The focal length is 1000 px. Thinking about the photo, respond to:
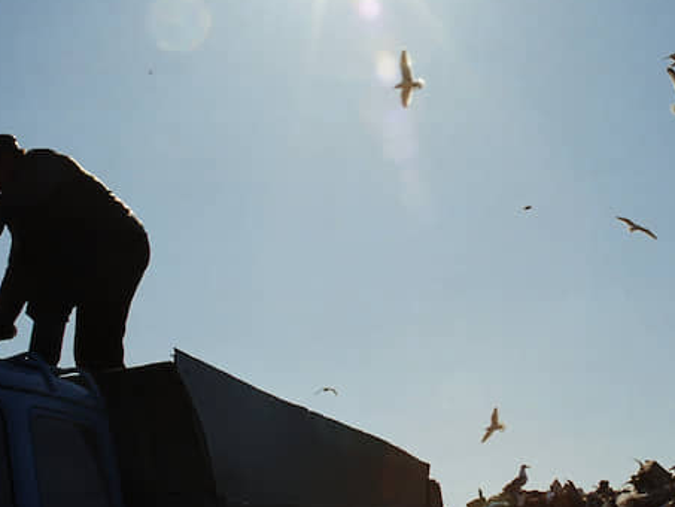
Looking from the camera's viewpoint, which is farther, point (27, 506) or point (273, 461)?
point (273, 461)

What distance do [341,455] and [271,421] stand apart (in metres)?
0.72

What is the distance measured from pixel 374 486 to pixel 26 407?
217 cm

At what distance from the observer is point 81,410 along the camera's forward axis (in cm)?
350

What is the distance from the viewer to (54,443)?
3.28 metres

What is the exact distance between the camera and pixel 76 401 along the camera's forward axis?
11.5 ft

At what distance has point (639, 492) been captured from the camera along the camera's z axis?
7.34 metres

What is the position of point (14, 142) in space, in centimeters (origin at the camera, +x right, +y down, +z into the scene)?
(-161, -56, 516)

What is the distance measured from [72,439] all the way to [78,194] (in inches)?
75.9

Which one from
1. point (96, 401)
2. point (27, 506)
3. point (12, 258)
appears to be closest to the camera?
point (27, 506)

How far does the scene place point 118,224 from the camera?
5.14 metres

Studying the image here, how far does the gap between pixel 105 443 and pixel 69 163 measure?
78.4 inches

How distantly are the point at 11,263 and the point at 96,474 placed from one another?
1.76 metres

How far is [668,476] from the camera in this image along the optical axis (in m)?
7.49

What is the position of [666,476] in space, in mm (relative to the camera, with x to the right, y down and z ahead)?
(2487, 1680, 7499)

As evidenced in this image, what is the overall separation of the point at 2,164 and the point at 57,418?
2158 mm

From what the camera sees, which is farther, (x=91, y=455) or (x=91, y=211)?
(x=91, y=211)

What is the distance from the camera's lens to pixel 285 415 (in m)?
4.13

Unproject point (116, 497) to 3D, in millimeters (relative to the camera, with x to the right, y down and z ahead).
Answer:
(-719, 798, 3438)

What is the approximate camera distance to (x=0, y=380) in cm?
310

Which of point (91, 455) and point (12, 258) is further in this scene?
point (12, 258)

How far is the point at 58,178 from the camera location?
16.4ft

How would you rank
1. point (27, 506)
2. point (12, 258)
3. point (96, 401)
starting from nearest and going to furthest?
point (27, 506) < point (96, 401) < point (12, 258)
